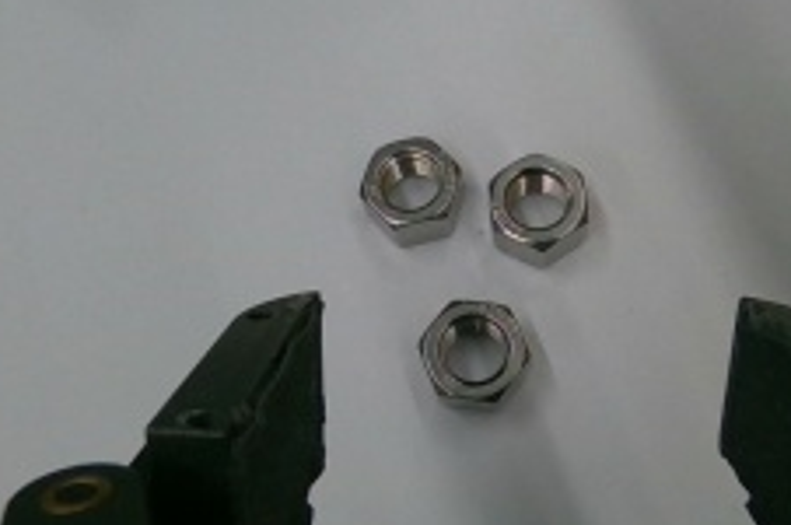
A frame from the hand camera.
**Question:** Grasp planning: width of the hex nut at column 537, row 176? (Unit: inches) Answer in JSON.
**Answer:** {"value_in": 0.8}

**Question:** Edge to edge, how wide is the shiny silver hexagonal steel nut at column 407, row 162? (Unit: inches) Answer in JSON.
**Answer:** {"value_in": 0.8}

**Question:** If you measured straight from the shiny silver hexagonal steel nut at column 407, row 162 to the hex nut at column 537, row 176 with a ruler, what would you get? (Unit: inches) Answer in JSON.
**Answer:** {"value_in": 1.2}

